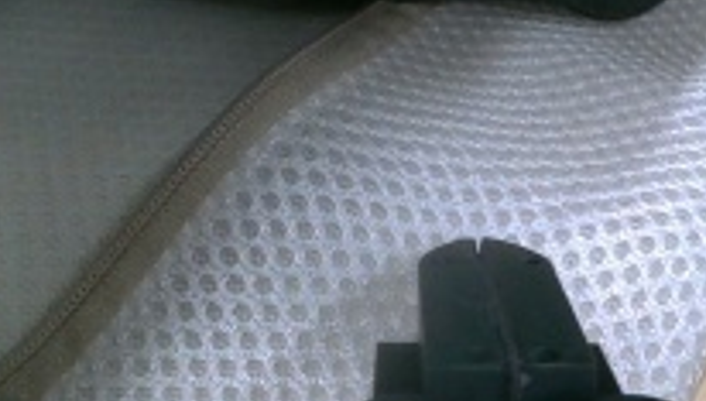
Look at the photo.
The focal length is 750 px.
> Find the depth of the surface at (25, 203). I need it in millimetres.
About 119 mm.
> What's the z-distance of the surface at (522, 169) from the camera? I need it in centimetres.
Roughly 12.6 cm.
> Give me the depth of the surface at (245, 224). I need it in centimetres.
It's roughly 11.2 cm from the lens.
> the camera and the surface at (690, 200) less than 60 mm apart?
No
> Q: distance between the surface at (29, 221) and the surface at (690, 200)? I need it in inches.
It's about 4.1 in.
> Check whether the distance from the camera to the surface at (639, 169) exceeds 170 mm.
No
